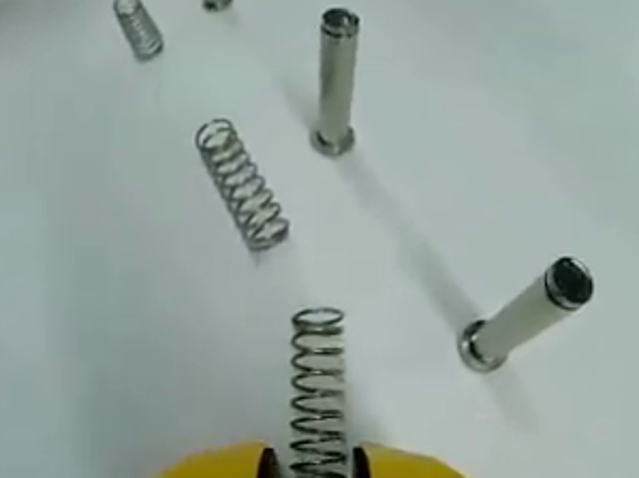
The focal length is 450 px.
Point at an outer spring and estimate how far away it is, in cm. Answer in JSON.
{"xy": [319, 387], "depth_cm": 13.1}
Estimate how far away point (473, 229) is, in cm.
15.3
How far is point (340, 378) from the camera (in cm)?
13.1
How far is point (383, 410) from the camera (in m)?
0.127
